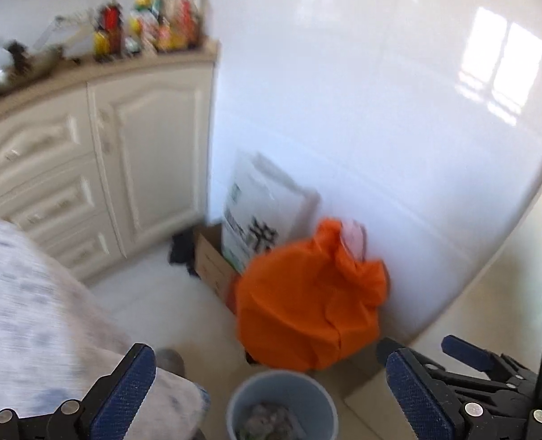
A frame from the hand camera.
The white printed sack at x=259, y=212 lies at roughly 0.736 meters from the camera.
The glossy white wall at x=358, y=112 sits 0.556 meters from the camera.
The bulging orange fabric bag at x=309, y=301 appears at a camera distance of 0.617 meters.
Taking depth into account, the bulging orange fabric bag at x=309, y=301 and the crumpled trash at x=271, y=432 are 0.395 meters apart.
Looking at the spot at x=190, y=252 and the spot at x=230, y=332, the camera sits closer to the spot at x=230, y=332.
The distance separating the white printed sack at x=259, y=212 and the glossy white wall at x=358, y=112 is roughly 0.355 meters.
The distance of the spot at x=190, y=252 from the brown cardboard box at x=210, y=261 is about 0.194 meters.
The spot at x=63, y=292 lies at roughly 0.176 meters from the camera.
